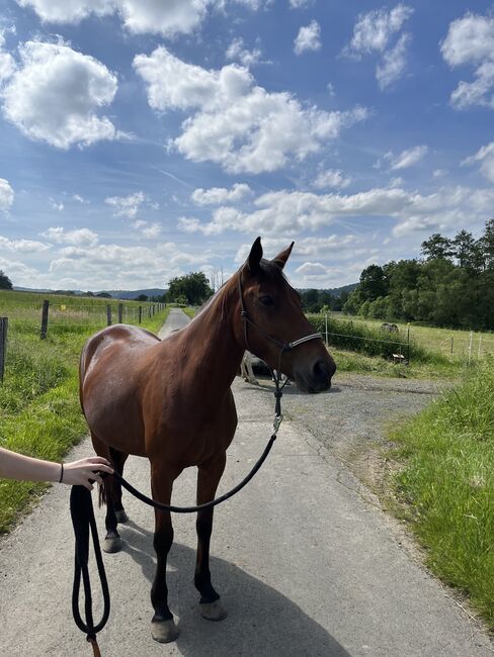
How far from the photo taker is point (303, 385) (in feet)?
7.03

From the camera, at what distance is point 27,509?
3742 millimetres

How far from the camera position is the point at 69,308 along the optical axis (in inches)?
878

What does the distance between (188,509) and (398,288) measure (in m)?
71.4

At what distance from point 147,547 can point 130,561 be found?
0.22 meters

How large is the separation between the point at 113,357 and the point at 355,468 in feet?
10.9

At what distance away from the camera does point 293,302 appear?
7.50 feet

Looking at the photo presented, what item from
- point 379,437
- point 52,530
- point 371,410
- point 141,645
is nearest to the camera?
point 141,645

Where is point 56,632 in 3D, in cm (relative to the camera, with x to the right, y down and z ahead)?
(-111, 177, 241)

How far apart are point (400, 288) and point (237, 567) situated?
70501 millimetres

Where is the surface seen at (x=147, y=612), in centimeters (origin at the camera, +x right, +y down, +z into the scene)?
(-63, 180, 263)

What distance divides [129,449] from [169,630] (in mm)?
1175

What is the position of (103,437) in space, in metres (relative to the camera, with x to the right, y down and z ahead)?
(-1.15, 0.87, 3.32)

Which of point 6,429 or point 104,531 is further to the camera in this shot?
point 6,429

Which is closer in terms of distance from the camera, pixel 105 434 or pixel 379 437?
pixel 105 434

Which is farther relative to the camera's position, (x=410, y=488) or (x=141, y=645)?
(x=410, y=488)

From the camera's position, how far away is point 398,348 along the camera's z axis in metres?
16.7

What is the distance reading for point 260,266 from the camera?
228cm

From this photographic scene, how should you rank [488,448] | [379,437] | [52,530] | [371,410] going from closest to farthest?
[52,530] < [488,448] < [379,437] < [371,410]

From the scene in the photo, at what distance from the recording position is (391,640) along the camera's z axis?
96.0 inches

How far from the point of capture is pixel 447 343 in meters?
27.0

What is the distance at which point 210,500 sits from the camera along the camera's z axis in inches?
113

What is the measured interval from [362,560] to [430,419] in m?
3.68
